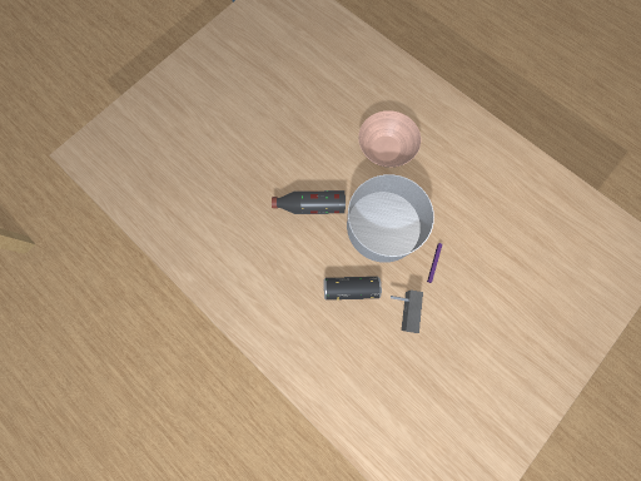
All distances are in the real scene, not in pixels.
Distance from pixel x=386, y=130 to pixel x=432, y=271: 398mm
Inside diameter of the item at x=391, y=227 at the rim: 193mm
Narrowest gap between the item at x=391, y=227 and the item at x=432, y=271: 48mm
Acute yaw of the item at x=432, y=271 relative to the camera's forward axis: 22°
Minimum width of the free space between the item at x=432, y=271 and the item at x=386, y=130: 216mm
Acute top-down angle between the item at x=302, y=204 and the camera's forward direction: 88°
